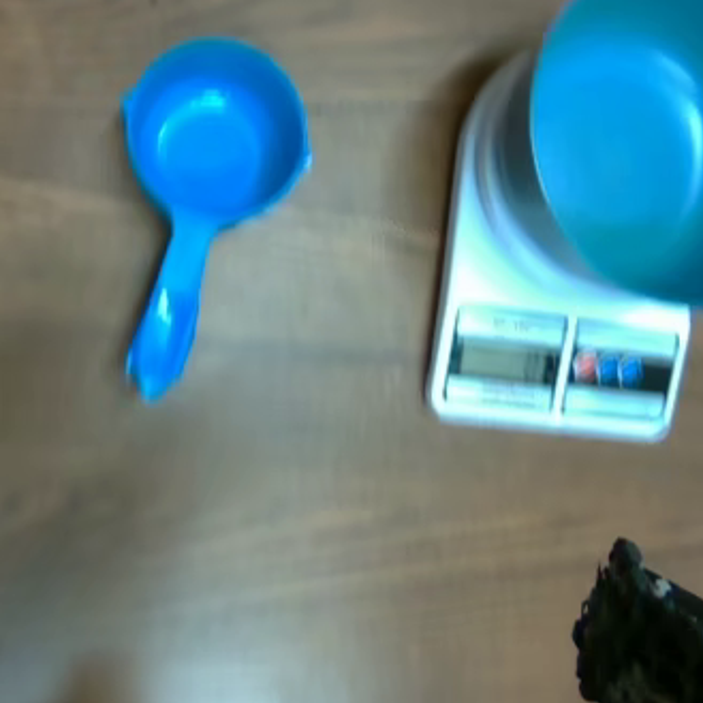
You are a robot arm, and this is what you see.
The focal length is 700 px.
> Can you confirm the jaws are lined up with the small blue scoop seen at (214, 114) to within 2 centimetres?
No
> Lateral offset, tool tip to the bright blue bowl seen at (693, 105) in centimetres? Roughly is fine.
right 23
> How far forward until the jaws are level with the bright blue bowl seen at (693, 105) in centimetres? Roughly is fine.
33
